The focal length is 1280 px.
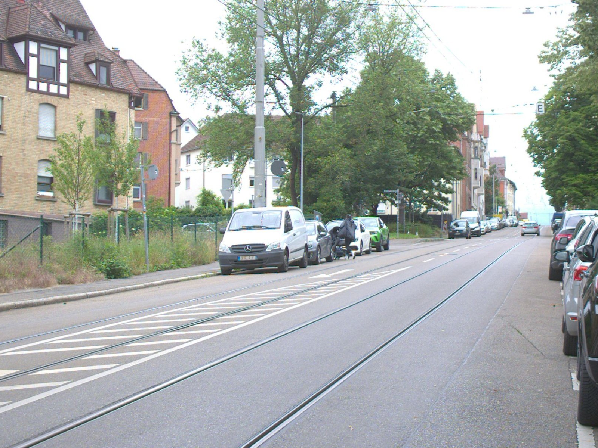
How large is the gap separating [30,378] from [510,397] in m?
4.45

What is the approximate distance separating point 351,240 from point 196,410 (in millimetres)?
35499

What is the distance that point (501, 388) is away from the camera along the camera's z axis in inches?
438

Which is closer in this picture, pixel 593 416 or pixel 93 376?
pixel 593 416

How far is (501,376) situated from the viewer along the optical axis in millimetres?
12158

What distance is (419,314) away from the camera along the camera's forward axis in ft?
63.5

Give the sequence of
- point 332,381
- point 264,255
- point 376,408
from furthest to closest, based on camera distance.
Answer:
point 264,255, point 332,381, point 376,408

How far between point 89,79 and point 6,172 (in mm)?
6599

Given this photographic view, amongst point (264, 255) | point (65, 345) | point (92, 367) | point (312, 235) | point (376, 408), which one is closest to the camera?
point (376, 408)

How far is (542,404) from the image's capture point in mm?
10326

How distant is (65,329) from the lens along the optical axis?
17134mm

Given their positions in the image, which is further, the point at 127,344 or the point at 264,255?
the point at 264,255

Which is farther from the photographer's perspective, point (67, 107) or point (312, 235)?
point (67, 107)

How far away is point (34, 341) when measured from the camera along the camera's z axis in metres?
15.6

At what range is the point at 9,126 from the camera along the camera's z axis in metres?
64.5

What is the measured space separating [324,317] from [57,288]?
9.54 meters

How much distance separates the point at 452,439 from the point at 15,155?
58.2m

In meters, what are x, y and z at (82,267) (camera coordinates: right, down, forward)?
(-5.08, 1.02, 30.07)

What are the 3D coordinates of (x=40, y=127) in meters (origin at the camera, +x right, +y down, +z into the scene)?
(-13.27, -4.95, 65.71)

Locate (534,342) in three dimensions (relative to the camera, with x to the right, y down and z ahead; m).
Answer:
(2.91, 1.46, 15.82)

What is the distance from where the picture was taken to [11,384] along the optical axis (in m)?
11.6

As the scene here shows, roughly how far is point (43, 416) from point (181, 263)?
88.8 ft

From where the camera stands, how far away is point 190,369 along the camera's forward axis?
1242cm
